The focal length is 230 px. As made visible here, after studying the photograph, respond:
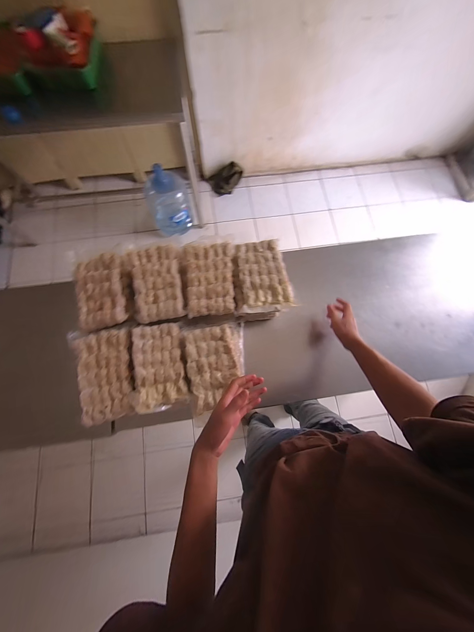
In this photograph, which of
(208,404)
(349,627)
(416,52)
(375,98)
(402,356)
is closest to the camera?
(349,627)

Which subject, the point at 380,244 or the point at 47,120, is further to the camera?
the point at 47,120

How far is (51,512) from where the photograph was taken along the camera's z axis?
126.5cm

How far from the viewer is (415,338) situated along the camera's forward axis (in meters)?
0.743

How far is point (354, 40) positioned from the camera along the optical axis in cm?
118.1

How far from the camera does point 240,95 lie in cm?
135.1

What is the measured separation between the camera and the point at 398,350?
737 mm

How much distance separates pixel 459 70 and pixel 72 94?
6.487 ft

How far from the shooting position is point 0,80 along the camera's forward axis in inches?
34.66

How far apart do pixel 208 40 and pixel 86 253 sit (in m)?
1.528

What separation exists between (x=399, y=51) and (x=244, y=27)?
0.820m

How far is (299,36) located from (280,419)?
80.91 inches

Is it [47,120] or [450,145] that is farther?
[450,145]

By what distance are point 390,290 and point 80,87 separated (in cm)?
159.1

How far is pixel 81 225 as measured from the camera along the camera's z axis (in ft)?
5.962

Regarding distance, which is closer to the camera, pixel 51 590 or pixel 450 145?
pixel 51 590

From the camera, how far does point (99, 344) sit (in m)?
0.584

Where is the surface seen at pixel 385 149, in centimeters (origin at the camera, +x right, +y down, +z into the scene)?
(112.3, -126.2, 175.0)

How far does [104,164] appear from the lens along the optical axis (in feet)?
5.899

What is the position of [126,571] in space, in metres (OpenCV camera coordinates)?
(-0.544, 1.260, 1.137)

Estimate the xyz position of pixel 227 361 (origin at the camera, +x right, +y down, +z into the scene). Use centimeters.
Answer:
(-2.4, 11.3, 57.2)

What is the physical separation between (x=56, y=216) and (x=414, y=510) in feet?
7.801

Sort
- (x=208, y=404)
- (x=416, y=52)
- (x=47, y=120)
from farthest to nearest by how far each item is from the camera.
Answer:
(x=416, y=52) > (x=47, y=120) > (x=208, y=404)
